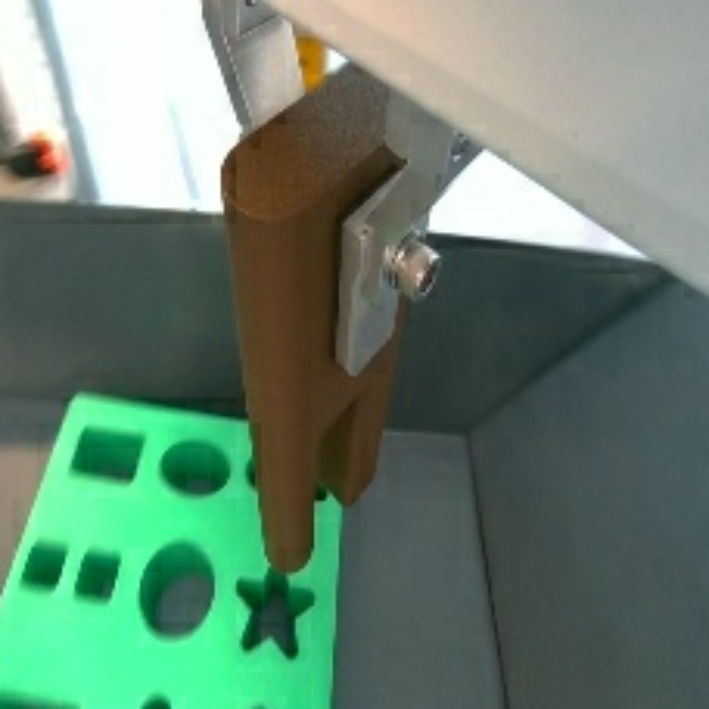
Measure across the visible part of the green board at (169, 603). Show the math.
Actual size ≈ 22.6 cm
Opposite edges: (5, 595), (334, 612)
Size in pixels = √((334 − 5)² + (612 − 595)²) = 329 px
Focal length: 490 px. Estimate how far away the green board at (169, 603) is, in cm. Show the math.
Distance from the camera = focal length × actual size ÷ size in pixels = 490 × 22.6 ÷ 329 = 33.7 cm
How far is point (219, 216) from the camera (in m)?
0.370
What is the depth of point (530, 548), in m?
0.381
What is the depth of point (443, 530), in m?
0.421
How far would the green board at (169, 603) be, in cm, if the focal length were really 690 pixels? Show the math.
Distance from the camera = focal length × actual size ÷ size in pixels = 690 × 22.6 ÷ 329 = 47.4 cm
